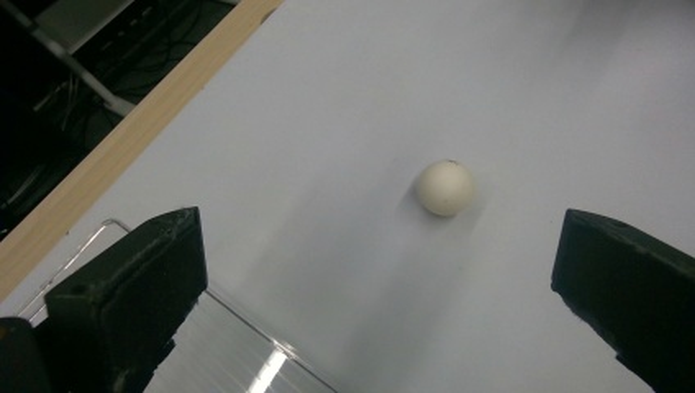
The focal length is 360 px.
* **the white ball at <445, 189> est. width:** 38 mm.
